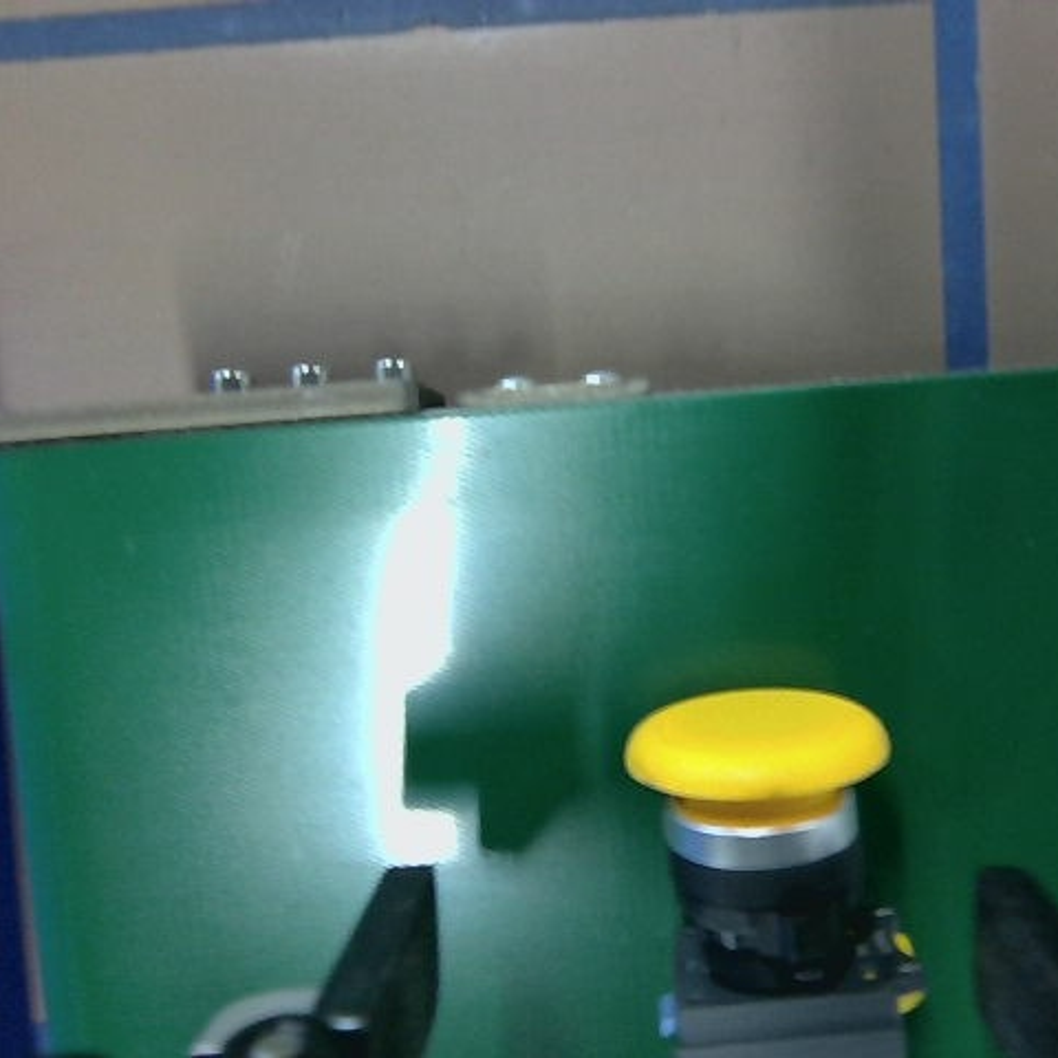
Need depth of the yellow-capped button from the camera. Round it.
6 in

